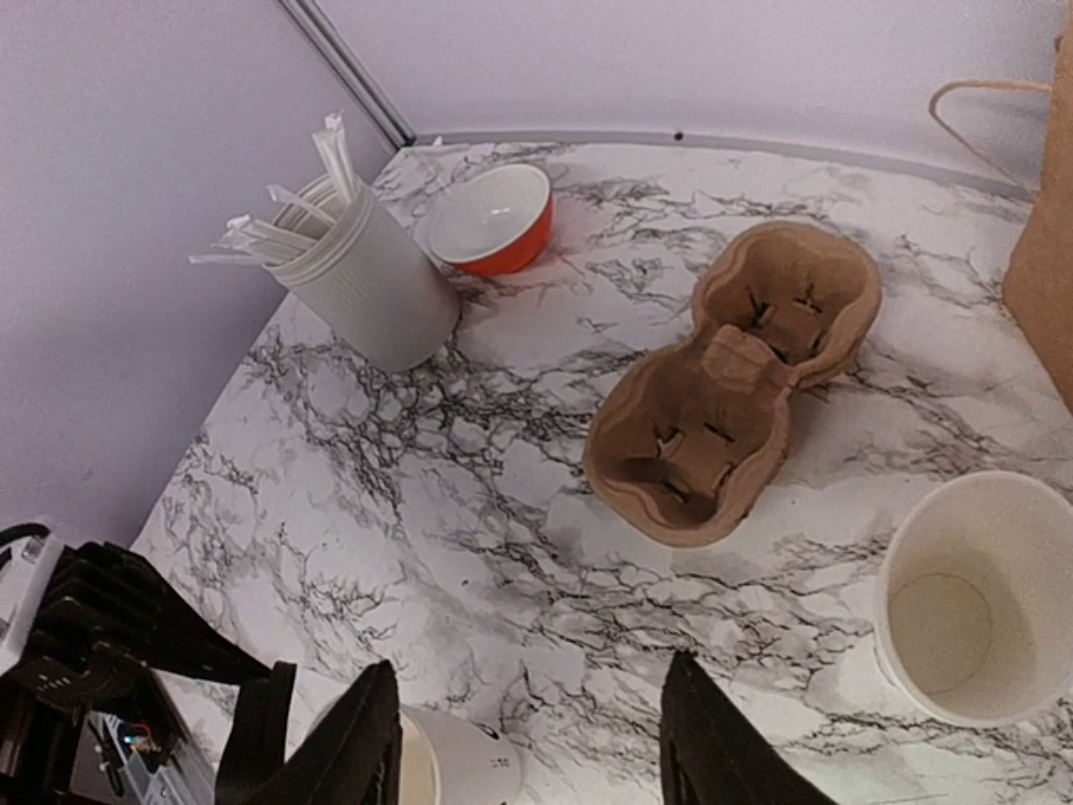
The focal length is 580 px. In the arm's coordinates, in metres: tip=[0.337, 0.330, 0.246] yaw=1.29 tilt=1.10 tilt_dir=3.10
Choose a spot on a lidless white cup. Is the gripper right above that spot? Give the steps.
Lidless white cup: pixel (974, 594)
Where the gripper would land: (710, 712)
Offset right in the picture ≈ 0.151 m
Offset up in the picture ≈ 0.029 m
Picture right, in the arm's axes = (cos(yaw), sin(yaw)) = (cos(1.29), sin(1.29)) = (0.277, 0.961)
Picture up, in the arm's axes = (-sin(yaw), cos(yaw)) = (-0.961, 0.277)
Move = offset right × picture right + offset up × picture up = 0.151 × (0.277, 0.961) + 0.029 × (-0.961, 0.277) = (0.014, 0.153) m
Goal = tip + move = (0.337, 0.330) + (0.014, 0.153) = (0.351, 0.483) m
Length of the move = √(0.014² + 0.153²) = 0.154 m
Lined up (within 0.02 m)? 0.154 ≥ 0.02, so no
